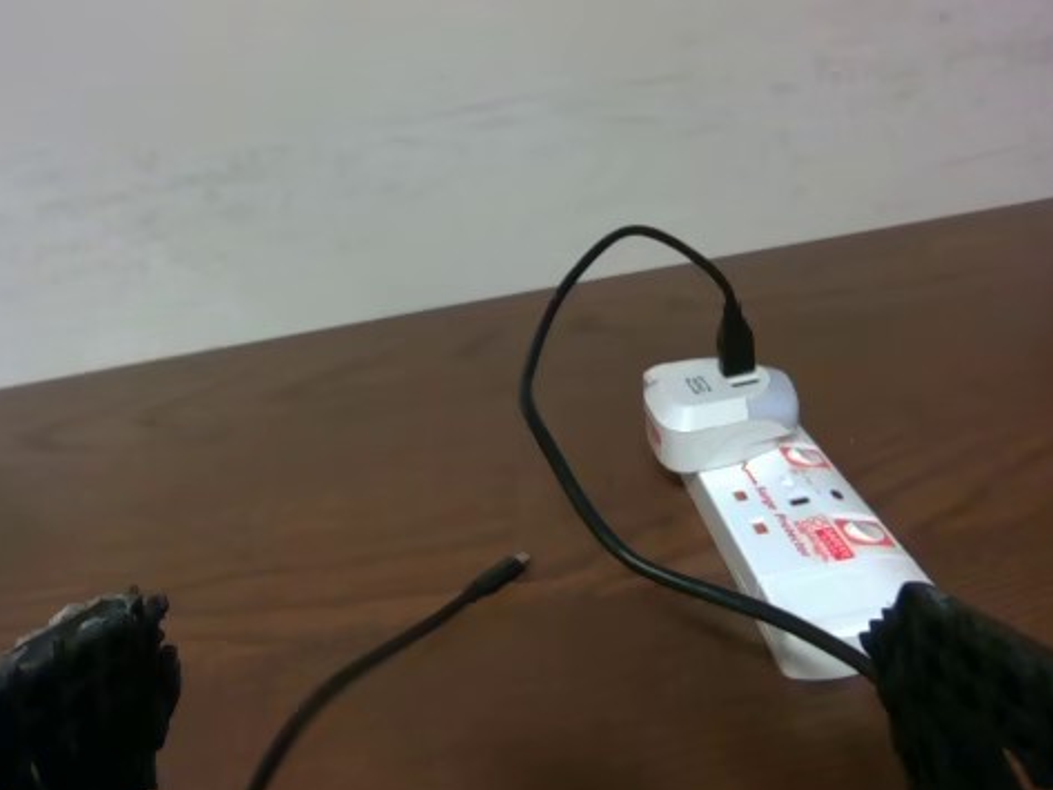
the white plug located at 717,419 est. width (cm): 6.9
the white plug located at 717,419 depth from viewpoint (cm): 33.0
